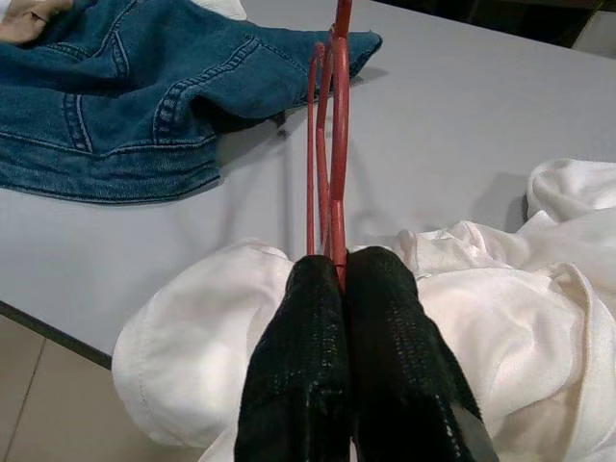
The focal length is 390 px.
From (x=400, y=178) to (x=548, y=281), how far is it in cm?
14.7

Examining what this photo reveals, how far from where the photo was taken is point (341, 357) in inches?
2.47

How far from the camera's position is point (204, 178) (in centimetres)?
26.8

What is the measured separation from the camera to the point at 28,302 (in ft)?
0.618

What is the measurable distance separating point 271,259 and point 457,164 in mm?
202

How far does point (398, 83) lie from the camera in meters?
0.434

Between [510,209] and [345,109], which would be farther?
[510,209]

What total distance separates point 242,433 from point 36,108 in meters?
0.274

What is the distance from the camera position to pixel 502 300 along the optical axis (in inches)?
6.43

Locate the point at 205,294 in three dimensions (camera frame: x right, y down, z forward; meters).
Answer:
(-0.050, 0.031, 0.184)

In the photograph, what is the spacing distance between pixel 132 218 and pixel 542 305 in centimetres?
22.2

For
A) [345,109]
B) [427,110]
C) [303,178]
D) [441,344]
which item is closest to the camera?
[441,344]

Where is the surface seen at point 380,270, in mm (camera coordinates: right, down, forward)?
(15, 9, 84)

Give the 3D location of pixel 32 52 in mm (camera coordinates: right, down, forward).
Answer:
(-201, -128, 276)

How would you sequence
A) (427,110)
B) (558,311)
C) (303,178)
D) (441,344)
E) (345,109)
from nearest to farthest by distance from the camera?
1. (441,344)
2. (345,109)
3. (558,311)
4. (303,178)
5. (427,110)

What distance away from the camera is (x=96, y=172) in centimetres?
24.2

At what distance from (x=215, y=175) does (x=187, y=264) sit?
80mm

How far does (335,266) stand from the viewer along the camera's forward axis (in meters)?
0.093

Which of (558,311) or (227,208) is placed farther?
(227,208)

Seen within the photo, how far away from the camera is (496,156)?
342mm

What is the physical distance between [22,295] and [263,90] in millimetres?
209

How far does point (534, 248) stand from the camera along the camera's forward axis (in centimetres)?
20.5

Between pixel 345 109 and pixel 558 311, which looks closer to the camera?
pixel 345 109
